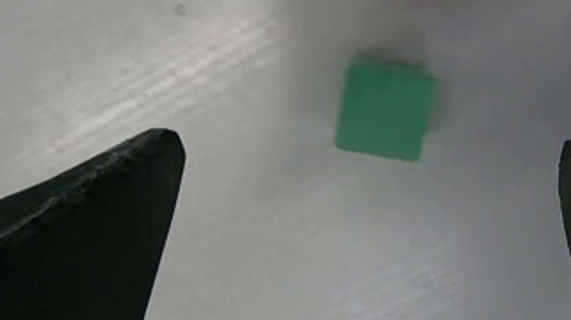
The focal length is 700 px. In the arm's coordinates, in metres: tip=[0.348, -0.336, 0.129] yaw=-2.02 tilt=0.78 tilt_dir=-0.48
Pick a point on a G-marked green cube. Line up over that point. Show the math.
G-marked green cube: at (386, 98)
Going straight down, the gripper lands at: (367, 97)
Gap right in the image: about 0.007 m
Gap up in the image: about 0.000 m
Image right, in the arm's axes = (cos(yaw), sin(yaw)) = (cos(-2.02), sin(-2.02)) = (-0.434, -0.901)
Image up, in the arm's axes = (-sin(yaw), cos(yaw)) = (0.901, -0.434)
Move = gap right * image right + gap up * image up = 0.007 * (-0.434, -0.901) + 0.000 * (0.901, -0.434) = (-0.003, -0.006) m
Target = tip + move = (0.348, -0.336) + (-0.003, -0.006) = (0.345, -0.342) m
Distance to move = sqrt((-0.003)^2 + (-0.006)^2) = 0.007 m
Lined up to begin with (within 0.02 m)? 0.007 < 0.02, so yes
